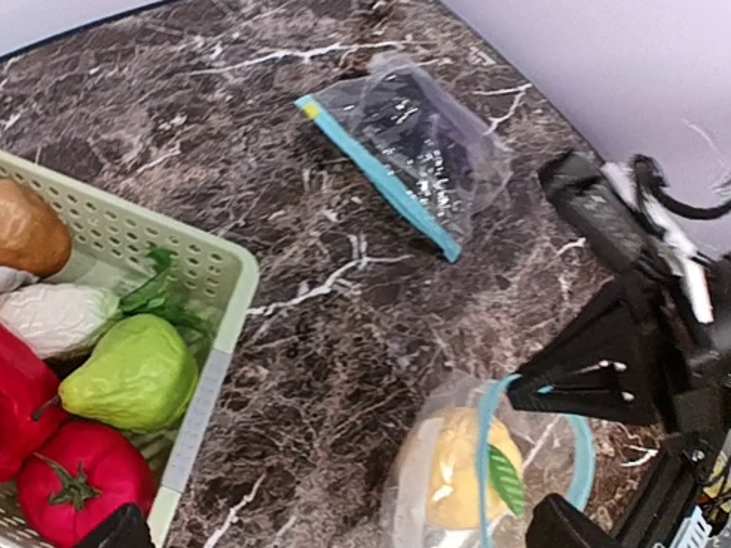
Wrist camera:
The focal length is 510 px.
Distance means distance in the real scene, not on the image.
**how far away is the spot at pixel (660, 288) from the spot at pixel (652, 254)
Reply in plain English.**
I'd say 2.5 cm.

**Guess how far the spot at pixel (297, 524) is from the lens. Reply in plain English.**
I'd estimate 31.1 cm.

**Can you see whether the spot at pixel (308, 109) or the spot at pixel (660, 288) is farther from the camera? Reply in plain English.**
The spot at pixel (308, 109) is farther.

**What depth does the camera see the spot at pixel (603, 57) at? Reply in plain English.**
Roughly 60.1 cm.

**Need depth of the spot at pixel (678, 287) from the camera. Reply in plain English.**
20.0 cm or so.

